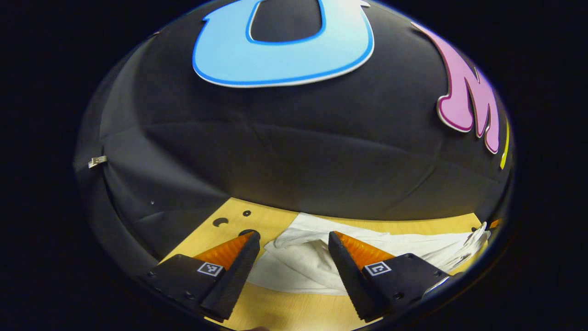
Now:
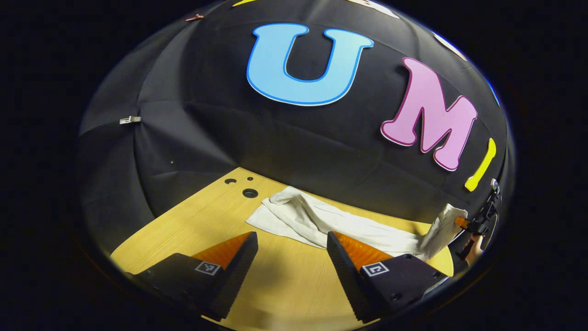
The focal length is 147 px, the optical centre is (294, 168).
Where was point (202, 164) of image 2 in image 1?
[187, 200]
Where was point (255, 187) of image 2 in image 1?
[254, 226]
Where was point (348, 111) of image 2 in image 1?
[384, 84]
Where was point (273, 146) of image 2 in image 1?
[265, 166]
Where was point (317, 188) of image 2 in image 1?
[344, 210]
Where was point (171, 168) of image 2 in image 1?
[154, 210]
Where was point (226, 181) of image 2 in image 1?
[215, 222]
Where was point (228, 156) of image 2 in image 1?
[212, 186]
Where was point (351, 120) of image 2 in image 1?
[393, 99]
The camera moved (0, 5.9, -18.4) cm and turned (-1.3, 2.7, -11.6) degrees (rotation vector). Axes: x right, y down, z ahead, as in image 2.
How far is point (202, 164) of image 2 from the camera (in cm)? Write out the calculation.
Same point in image 1: (187, 200)
Lens distortion: too large to triangulate
Depth ≈ 56.4 cm
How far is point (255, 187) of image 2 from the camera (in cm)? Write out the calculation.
Same point in image 1: (254, 226)
Lens distortion: too large to triangulate
Depth ≈ 53.0 cm
